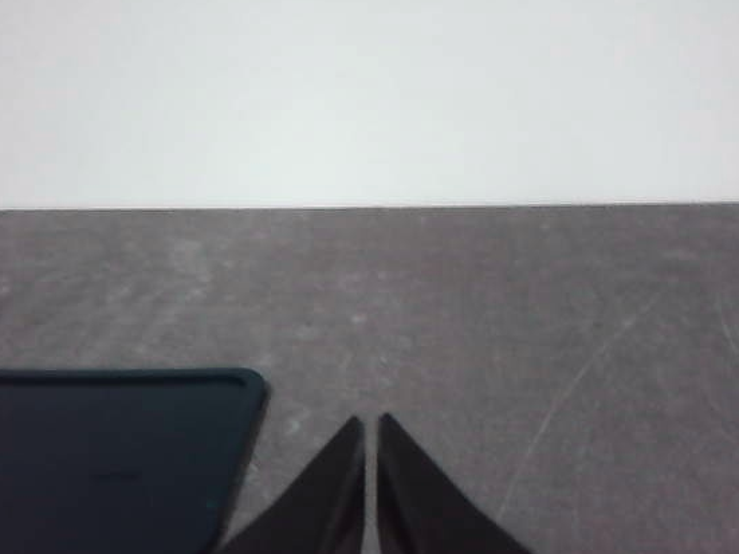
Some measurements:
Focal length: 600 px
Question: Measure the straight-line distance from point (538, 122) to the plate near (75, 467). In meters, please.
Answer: 0.565 m.

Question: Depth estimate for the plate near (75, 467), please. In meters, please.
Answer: 0.338 m.

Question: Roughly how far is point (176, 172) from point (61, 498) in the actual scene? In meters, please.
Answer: 0.480 m.

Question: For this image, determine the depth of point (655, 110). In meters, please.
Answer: 0.668 m.

